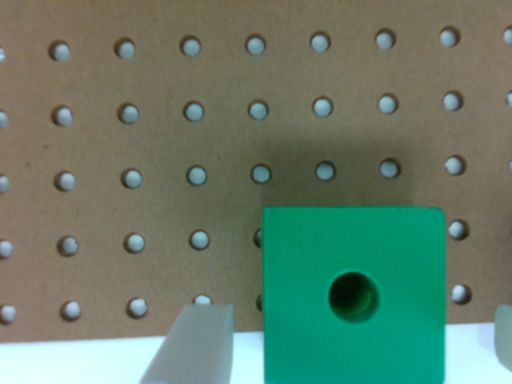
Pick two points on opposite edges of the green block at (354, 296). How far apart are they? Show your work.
Real size: about 5.7 cm
Edge pixels: (264, 296), (445, 296)
Apparent size = 445 - 264 = 181 px
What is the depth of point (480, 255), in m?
0.187
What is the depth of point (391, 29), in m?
0.187
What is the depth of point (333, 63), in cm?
18.7
